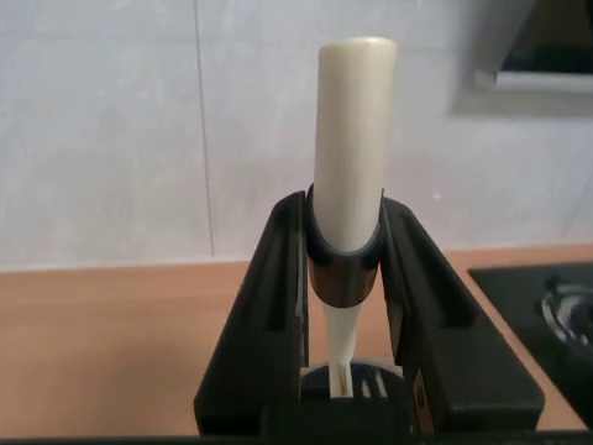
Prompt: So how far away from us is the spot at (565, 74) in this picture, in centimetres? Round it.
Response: 57 cm.

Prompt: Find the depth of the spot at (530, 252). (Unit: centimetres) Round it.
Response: 90 cm.

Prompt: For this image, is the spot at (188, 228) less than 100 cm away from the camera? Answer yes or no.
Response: Yes.

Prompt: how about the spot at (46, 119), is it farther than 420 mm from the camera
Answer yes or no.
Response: Yes.

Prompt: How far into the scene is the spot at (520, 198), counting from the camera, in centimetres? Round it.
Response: 84 cm.

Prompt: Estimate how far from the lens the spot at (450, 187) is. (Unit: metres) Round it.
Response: 0.79 m.

